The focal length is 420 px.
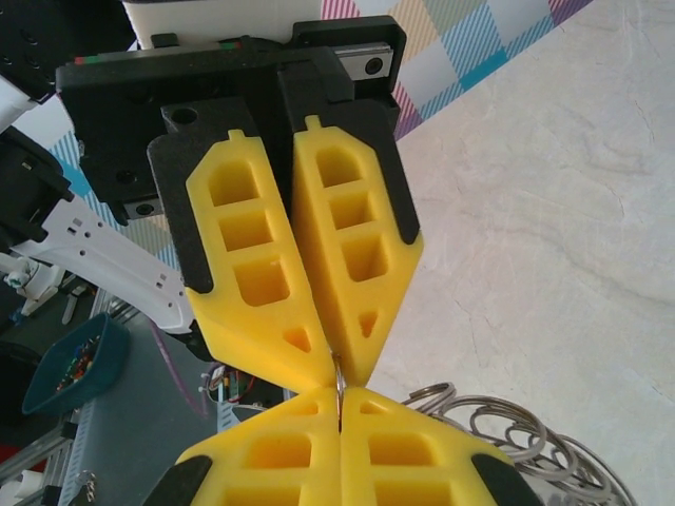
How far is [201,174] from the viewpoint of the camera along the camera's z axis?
0.302 ft

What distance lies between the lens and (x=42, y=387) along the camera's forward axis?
33.85 inches

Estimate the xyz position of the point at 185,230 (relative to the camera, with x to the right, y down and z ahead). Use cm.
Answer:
(-3.2, -0.5, 8.9)

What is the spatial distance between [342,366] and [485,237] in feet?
1.460

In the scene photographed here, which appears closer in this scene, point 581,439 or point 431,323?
point 581,439

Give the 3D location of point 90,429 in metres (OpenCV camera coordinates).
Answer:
(-0.449, 0.325, 0.761)

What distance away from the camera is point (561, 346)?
38.5cm

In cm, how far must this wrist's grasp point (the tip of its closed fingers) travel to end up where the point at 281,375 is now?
1.5

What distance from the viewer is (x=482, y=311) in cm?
45.0

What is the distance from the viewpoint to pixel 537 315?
0.413 meters

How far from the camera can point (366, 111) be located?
10.6 centimetres

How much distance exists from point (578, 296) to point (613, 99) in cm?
27.2

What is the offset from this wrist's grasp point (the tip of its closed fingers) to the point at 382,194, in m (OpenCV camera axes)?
(0.011, -0.050, 0.007)

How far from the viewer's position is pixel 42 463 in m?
0.801

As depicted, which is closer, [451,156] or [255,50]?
[255,50]

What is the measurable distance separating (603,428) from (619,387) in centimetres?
3.7

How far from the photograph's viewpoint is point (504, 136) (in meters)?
0.572

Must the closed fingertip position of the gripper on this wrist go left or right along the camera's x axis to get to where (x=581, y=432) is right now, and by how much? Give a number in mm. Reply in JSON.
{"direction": "right", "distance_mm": 205}

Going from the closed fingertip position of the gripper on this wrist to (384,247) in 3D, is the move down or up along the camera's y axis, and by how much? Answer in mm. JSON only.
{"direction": "up", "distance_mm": 37}

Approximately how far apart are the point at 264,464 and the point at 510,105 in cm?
64.3

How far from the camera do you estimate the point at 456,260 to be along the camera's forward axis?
0.506 m

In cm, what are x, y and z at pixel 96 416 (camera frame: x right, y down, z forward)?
(-44.3, 30.5, 77.1)

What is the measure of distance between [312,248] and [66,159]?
2.421 feet

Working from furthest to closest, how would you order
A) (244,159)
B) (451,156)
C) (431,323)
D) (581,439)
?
(451,156)
(431,323)
(581,439)
(244,159)

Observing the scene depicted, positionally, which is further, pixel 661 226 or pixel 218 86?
pixel 661 226

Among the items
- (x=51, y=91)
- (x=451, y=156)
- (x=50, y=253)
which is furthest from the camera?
(x=451, y=156)
